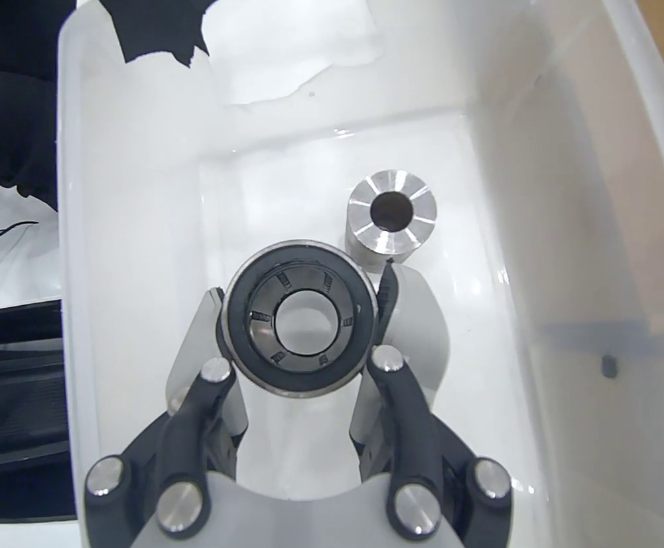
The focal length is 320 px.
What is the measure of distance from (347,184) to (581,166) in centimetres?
11.3

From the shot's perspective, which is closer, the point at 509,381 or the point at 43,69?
the point at 509,381

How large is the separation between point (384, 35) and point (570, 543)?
0.264 meters

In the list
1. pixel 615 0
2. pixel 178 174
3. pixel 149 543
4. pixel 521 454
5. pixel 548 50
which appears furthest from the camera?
pixel 178 174

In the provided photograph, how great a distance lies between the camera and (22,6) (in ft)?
1.128

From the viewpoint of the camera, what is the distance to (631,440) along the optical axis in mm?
116

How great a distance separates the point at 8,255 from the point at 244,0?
22.40 inches

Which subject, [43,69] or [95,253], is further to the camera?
[43,69]

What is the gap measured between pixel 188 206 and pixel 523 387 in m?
0.219

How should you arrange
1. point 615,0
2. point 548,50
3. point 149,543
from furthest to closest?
1. point 548,50
2. point 615,0
3. point 149,543

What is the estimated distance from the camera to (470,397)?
17.2 cm

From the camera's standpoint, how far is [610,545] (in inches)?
4.98

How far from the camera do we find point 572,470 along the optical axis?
0.150 m

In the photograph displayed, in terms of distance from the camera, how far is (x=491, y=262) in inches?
7.19

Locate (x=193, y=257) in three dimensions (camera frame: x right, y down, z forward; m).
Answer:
(-0.084, -0.011, 0.184)

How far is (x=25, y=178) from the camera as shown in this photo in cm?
38.0

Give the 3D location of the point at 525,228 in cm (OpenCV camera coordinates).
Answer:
(9.8, -2.3, 16.5)

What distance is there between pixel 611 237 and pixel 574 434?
0.317 ft

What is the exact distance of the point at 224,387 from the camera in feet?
0.264

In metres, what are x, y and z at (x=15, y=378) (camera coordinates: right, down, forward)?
(-0.511, 0.167, 0.448)

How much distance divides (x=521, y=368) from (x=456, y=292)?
0.177 feet

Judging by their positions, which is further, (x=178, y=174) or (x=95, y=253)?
(x=178, y=174)

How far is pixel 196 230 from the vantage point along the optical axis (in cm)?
18.9
